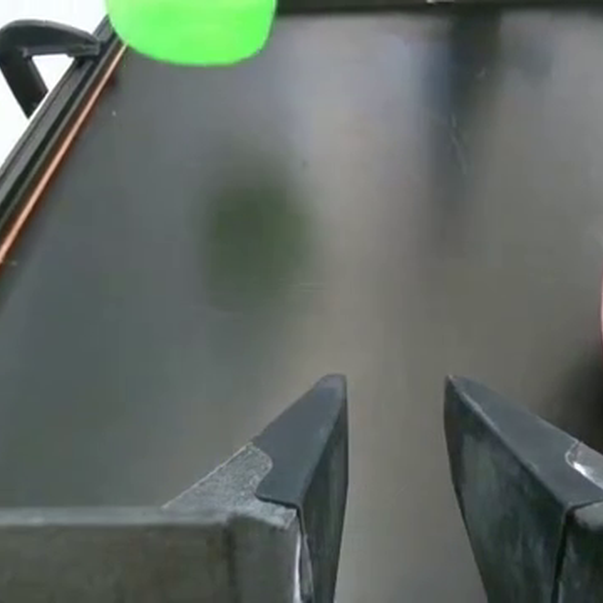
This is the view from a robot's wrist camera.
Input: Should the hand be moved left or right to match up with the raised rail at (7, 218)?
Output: left
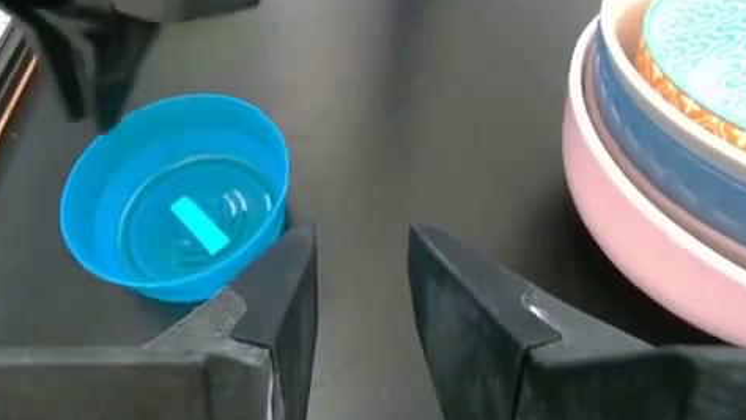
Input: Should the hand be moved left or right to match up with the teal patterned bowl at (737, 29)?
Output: right
